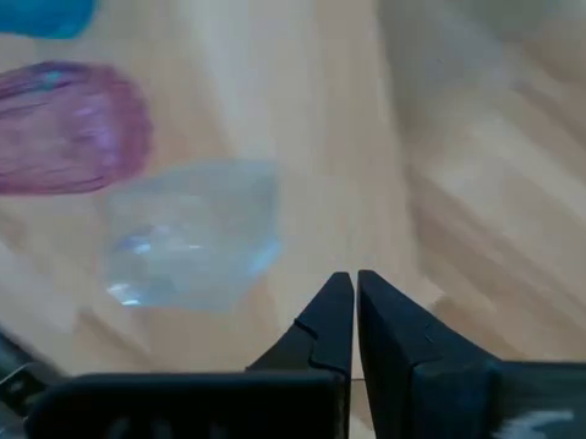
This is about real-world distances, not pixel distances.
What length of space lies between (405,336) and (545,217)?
0.202 metres

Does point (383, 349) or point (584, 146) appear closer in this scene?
point (383, 349)

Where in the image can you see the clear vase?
[195, 250]

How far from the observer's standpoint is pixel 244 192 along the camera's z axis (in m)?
0.229

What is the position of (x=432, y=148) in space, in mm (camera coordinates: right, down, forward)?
(82, -42, 231)

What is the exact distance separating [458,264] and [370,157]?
0.335ft

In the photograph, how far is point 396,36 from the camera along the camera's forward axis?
0.715ft

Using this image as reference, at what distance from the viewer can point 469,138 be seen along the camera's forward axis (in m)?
0.223

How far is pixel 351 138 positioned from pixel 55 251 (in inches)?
11.32

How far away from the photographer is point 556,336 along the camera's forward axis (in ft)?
0.799

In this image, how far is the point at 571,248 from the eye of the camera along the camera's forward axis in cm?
22.4

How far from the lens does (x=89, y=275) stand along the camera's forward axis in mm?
350

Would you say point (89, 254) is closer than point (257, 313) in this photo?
No

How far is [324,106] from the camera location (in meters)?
0.199

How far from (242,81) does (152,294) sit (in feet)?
0.512

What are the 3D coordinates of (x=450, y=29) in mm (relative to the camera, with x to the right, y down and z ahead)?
(85, -102, 209)

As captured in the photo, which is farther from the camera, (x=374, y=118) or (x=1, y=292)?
(x=1, y=292)

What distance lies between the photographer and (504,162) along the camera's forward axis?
22.1 cm
